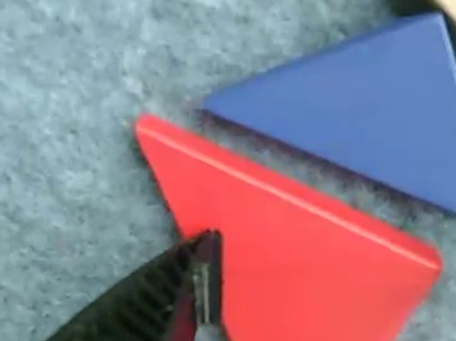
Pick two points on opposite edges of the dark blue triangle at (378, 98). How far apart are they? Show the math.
Physical size ~ 3.1 cm
Endpoints: (349, 170), (412, 15)
Apparent size = sqrt((412 - 349)**2 + (170 - 15)**2) = 167 px
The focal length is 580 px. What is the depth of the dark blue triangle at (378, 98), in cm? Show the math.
Depth = focal length * physical size / apparent size = 580 * 3.1 / 167 = 10.8 cm
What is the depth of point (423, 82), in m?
0.107
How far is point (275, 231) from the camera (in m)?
0.117
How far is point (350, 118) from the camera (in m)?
0.110
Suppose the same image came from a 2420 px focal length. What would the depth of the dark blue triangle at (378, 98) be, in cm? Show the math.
Depth = focal length * physical size / apparent size = 2420 * 3.1 / 167 = 44.9 cm
